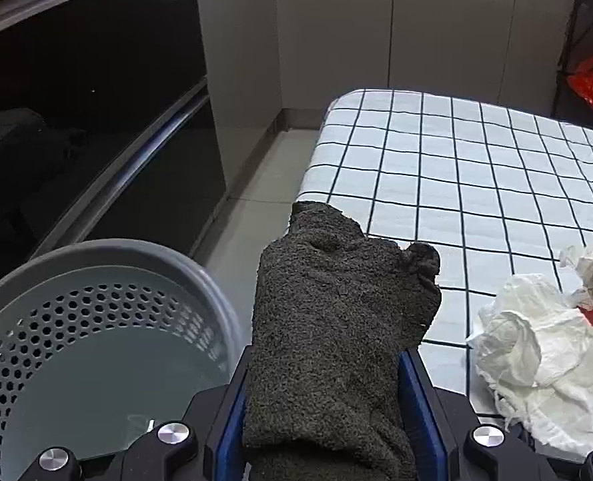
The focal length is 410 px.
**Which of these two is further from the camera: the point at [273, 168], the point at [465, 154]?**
point at [273, 168]

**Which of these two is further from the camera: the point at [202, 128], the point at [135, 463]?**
point at [202, 128]

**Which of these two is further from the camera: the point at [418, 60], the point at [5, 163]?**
point at [418, 60]

